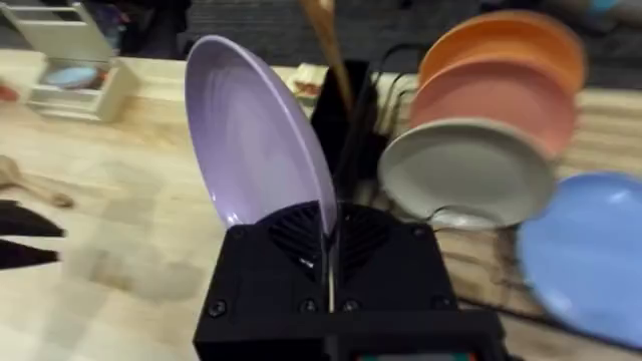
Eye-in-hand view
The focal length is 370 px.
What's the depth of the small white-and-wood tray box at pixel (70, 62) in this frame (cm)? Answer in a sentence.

The estimated depth of the small white-and-wood tray box at pixel (70, 62) from the camera is 70.8 cm.

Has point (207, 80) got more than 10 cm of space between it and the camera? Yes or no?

yes

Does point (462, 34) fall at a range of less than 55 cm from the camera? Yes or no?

yes

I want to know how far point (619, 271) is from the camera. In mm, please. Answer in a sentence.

From the viewpoint of this photo, point (619, 271) is 391 mm away.

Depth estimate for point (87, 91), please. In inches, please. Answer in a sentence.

The distance from the camera to point (87, 91) is 26.1 in.

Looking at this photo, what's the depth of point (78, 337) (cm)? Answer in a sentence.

In camera coordinates, point (78, 337) has a depth of 51.2 cm.

